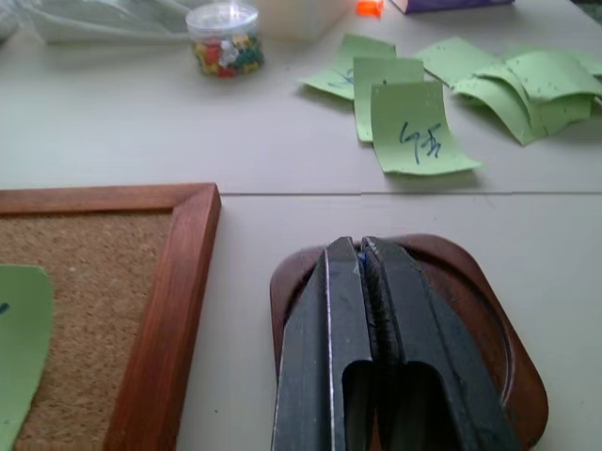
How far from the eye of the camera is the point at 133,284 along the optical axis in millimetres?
156

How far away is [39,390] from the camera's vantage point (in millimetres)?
127

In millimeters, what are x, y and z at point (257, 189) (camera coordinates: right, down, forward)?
(-23, -21, 212)

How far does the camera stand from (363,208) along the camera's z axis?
0.20 m

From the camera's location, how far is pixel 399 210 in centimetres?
20.0

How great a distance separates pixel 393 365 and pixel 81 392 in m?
0.12

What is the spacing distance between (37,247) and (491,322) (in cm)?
19.9

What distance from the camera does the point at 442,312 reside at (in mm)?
65

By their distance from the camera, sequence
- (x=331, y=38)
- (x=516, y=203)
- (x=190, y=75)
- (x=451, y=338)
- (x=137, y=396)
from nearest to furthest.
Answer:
1. (x=451, y=338)
2. (x=137, y=396)
3. (x=516, y=203)
4. (x=190, y=75)
5. (x=331, y=38)

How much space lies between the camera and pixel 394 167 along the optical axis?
21.9 centimetres

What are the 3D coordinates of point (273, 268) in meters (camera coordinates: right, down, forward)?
(-0.011, 0.020, 0.173)

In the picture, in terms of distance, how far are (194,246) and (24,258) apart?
78 millimetres

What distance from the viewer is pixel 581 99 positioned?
0.799 feet

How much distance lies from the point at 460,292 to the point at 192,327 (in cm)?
10.7

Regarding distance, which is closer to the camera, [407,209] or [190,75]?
[407,209]

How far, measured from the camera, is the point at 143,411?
0.12 m

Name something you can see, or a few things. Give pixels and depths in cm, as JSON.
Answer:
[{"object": "tray", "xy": [488, 310], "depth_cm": 14.1}]

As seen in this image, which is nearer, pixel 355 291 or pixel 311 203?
pixel 355 291
